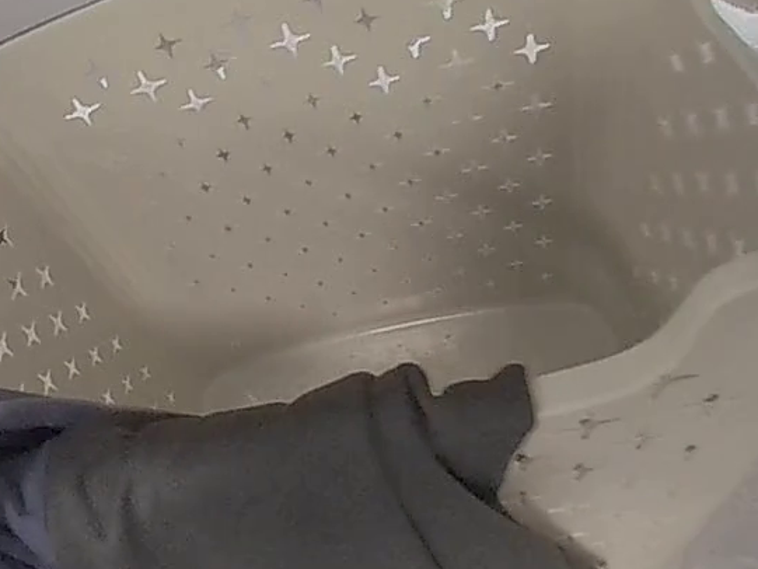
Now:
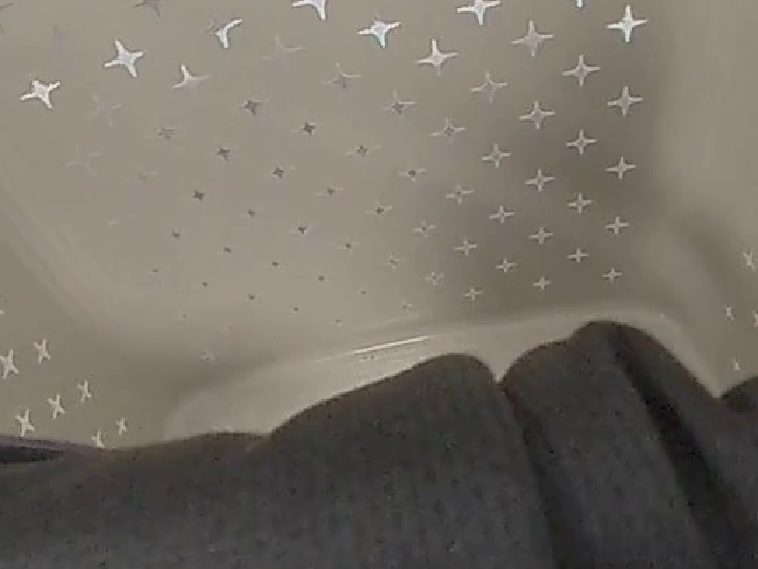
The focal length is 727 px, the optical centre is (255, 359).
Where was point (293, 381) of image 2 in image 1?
[302, 360]
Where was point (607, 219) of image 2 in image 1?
[535, 237]
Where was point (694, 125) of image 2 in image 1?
[592, 172]
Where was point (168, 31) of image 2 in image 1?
[207, 122]
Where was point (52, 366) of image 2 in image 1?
[123, 355]
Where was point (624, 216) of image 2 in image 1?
[548, 235]
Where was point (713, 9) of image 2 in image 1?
[597, 96]
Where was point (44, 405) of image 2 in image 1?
[119, 384]
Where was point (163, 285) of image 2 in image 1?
[200, 291]
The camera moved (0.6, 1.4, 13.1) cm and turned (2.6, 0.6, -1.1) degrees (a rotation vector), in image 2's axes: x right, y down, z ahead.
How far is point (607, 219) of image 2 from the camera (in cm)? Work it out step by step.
Match in image 1: (535, 237)
Lens distortion: too large to triangulate
Depth ≈ 35.8 cm
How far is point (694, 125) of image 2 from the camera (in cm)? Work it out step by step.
Match in image 1: (592, 172)
Lens distortion: too large to triangulate
Depth ≈ 29.0 cm
